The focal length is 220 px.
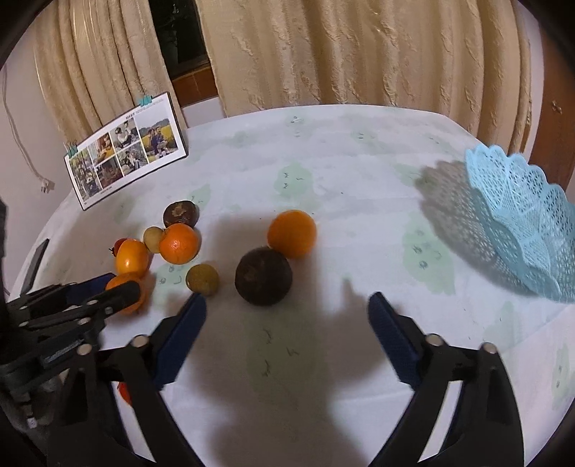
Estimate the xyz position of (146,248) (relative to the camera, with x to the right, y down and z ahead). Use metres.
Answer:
(-0.140, 0.013, 0.192)

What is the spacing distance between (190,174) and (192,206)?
0.395 feet

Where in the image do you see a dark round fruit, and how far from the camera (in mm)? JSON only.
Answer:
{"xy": [263, 276], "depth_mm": 141}

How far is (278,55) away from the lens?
433mm

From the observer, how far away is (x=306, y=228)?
0.515 feet

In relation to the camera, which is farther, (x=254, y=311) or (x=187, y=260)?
(x=187, y=260)

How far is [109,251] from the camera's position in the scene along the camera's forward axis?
8.93 inches

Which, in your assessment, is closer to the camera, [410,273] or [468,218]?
[410,273]

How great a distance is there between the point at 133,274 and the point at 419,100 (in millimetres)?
888

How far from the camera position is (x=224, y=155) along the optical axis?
1.110ft

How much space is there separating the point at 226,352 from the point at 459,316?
16.7 centimetres

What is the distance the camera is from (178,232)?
17.8 centimetres

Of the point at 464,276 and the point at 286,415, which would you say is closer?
the point at 286,415

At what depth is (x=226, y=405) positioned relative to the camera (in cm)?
10.6

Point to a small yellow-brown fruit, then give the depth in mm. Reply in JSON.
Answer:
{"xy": [202, 279], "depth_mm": 153}

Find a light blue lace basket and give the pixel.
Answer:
(525,223)

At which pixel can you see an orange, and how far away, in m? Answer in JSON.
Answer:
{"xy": [292, 234], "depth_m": 0.154}

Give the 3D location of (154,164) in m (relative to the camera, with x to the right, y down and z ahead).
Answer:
(-0.259, -0.142, 0.366)

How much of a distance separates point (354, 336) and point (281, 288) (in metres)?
0.057

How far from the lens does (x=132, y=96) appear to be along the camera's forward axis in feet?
1.547

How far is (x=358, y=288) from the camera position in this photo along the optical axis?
0.149m
